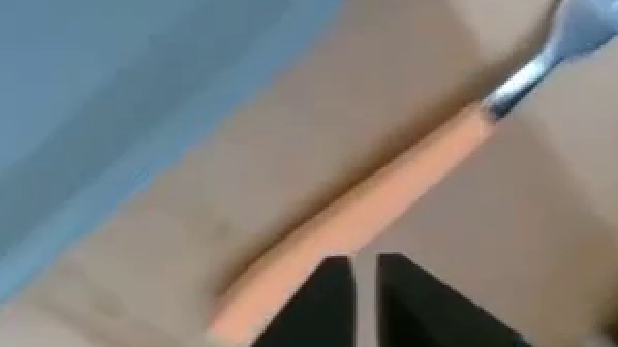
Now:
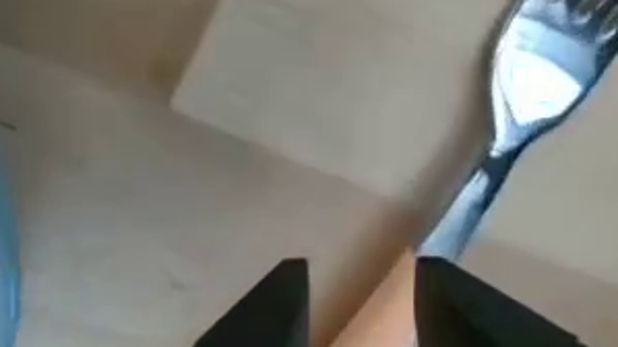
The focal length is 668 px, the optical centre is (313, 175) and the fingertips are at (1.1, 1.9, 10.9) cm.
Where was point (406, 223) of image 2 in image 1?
[482, 81]
